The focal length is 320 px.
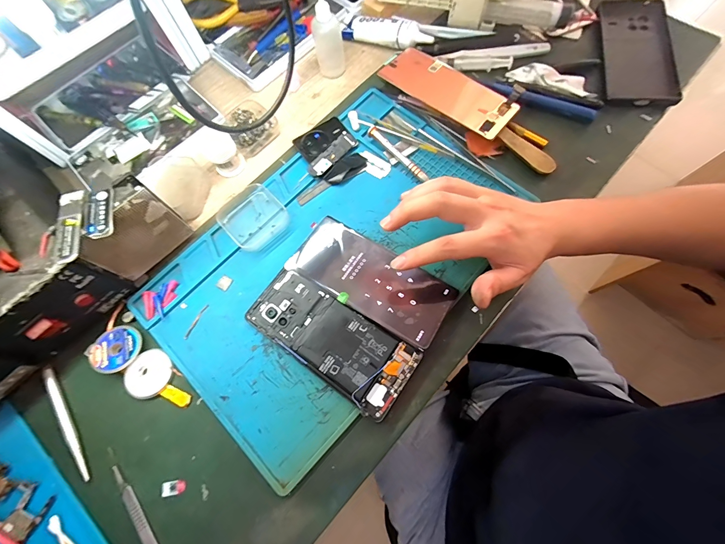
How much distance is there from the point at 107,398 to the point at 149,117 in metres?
0.340

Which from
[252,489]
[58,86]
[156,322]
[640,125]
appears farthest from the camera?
[58,86]

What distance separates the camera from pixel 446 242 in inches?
10.10

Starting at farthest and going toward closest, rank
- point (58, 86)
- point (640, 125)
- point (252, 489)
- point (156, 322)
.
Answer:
1. point (58, 86)
2. point (640, 125)
3. point (156, 322)
4. point (252, 489)

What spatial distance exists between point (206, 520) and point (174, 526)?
2.8cm

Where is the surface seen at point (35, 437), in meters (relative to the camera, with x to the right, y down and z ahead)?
(-0.306, 0.155, 0.296)

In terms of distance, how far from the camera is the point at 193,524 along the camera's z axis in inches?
10.64

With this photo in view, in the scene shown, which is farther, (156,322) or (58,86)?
(58,86)

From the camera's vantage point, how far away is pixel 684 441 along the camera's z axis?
0.253 m

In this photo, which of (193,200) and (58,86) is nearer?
(193,200)

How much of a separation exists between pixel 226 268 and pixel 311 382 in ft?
0.491

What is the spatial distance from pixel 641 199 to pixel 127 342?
509 millimetres

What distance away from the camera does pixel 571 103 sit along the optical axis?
0.365m

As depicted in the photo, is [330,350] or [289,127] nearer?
[330,350]

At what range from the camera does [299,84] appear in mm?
420

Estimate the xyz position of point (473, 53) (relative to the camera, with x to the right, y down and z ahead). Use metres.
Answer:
(0.142, -0.278, 0.403)

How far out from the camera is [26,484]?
0.280 meters

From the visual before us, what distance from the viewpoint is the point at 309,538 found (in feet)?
0.864

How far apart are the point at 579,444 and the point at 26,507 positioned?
1.659 ft

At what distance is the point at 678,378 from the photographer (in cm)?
106.2

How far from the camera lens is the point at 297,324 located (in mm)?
308

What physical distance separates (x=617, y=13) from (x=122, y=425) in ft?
2.444

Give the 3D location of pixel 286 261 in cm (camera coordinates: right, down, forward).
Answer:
(-7.9, -1.1, 32.6)
